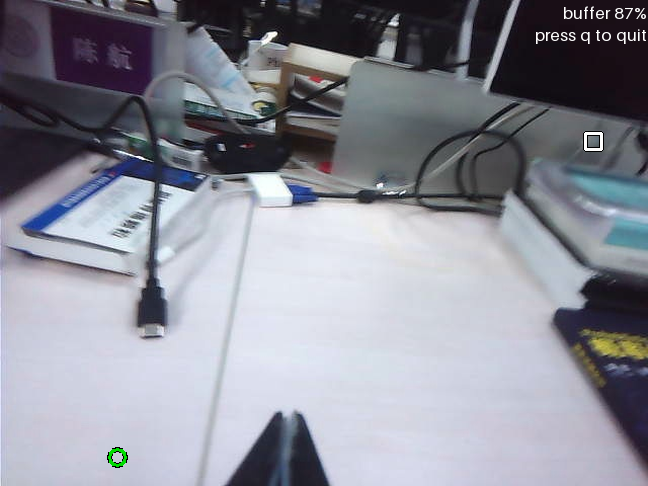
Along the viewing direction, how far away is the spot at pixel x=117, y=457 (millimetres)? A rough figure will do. 248
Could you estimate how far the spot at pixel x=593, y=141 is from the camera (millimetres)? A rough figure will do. 575
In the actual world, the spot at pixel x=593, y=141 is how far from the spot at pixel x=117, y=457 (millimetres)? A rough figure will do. 599
